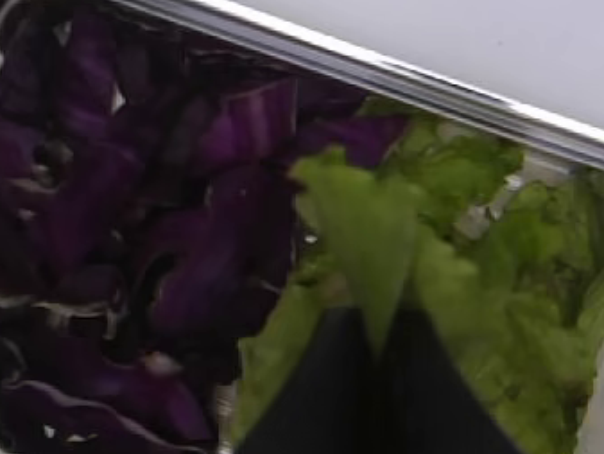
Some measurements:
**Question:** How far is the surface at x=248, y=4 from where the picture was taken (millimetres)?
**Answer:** 238 mm

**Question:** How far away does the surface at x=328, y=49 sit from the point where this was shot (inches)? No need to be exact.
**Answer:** 9 in

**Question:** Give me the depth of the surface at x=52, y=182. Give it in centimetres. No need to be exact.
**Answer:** 23 cm

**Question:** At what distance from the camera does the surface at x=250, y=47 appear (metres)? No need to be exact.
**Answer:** 0.23 m

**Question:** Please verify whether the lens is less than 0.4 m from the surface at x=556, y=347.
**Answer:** yes

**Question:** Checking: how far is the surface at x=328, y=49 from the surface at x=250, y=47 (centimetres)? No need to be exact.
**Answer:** 2 cm

